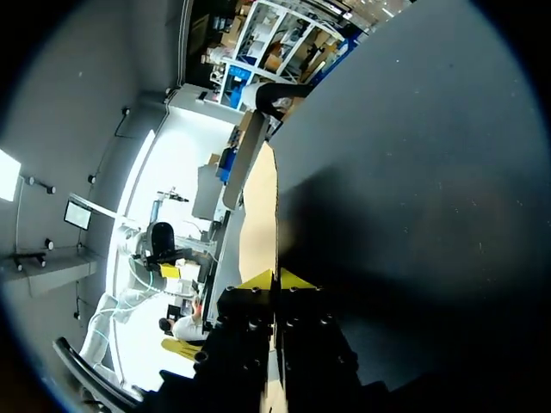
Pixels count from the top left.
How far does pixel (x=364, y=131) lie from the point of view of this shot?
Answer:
15.8 cm
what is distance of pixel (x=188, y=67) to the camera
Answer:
270.1 cm
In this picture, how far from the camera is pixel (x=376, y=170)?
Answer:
13.3 cm
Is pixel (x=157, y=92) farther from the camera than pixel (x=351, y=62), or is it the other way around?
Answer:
Pixel (x=157, y=92)
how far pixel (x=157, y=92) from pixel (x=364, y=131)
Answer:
440.3 cm
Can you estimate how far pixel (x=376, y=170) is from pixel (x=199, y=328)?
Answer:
260.9 cm
